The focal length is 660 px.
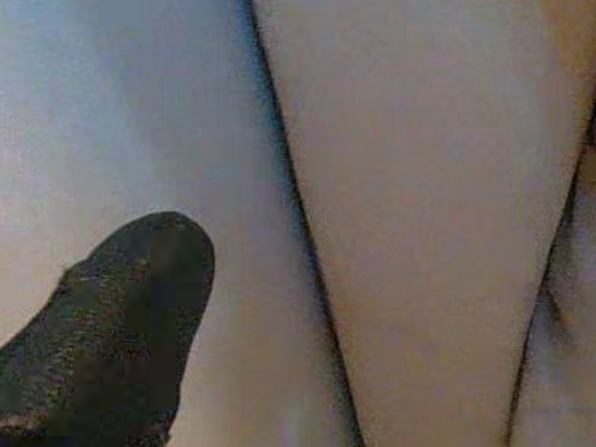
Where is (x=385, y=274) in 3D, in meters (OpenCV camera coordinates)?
(0.054, 0.031, 0.391)

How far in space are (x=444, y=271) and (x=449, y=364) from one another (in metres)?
0.097

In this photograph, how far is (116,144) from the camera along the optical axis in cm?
26.2

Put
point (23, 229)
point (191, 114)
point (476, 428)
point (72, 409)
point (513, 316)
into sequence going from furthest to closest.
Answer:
point (476, 428) → point (513, 316) → point (191, 114) → point (23, 229) → point (72, 409)

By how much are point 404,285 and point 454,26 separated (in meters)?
0.186

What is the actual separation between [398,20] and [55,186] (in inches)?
5.72

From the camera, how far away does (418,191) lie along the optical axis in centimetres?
32.5

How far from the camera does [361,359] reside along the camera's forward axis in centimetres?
48.4

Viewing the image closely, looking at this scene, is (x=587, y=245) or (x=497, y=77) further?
(x=587, y=245)

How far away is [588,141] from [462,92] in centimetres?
6.4

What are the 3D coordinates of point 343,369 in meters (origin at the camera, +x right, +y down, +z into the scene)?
(0.039, 0.121, 0.538)

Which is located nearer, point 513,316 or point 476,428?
point 513,316

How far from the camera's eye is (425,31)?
0.826ft

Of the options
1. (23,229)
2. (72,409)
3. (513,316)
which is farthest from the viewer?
(513,316)

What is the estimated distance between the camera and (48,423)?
6.2 centimetres

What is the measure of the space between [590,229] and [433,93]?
0.106 metres

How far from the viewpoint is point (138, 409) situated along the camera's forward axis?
7.6 centimetres

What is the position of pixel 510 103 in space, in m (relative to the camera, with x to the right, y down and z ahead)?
(0.087, -0.049, 0.258)

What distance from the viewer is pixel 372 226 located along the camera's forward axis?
14.36 inches

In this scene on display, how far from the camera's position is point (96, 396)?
0.067 metres

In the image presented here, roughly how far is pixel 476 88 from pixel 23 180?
6.89 inches

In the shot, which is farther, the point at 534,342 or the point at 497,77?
the point at 534,342

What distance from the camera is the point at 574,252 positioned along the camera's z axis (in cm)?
31.7
